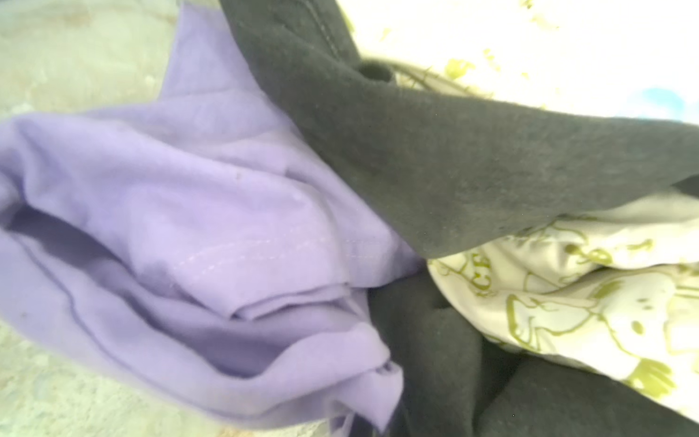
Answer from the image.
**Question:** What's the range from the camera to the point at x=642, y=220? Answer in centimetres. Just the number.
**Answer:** 10.2

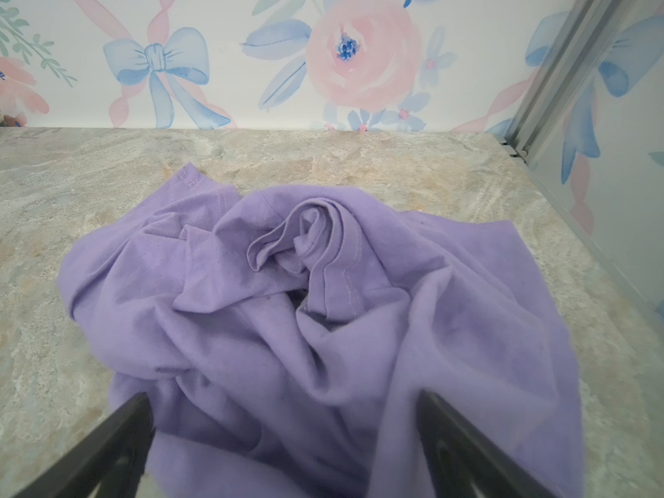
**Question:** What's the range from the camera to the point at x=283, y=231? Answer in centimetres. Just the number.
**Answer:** 15.1

